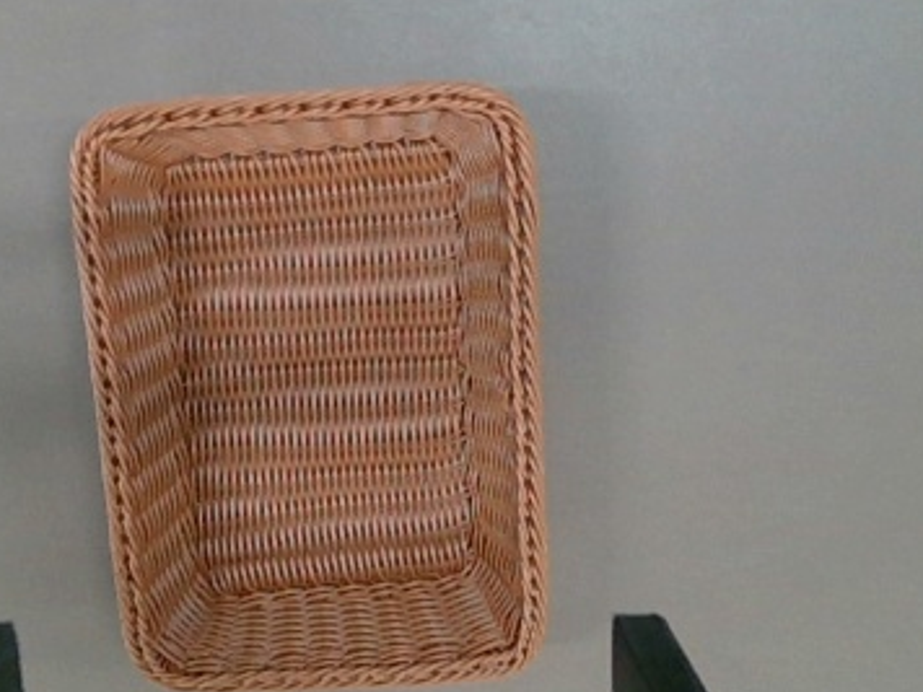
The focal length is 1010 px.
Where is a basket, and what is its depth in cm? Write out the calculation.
Pixel: (315, 384)
Edges: (298, 93), (334, 686)
Span in the image = √((334 - 298)² + (686 - 93)²) = 594 px
True span ≈ 33.1 cm
Distance = focal length × true span / span in the image = 1010 × 33.1 / 594 = 56.3 cm
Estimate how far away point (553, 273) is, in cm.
59.5
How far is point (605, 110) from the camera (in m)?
0.578
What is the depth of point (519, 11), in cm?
56.9
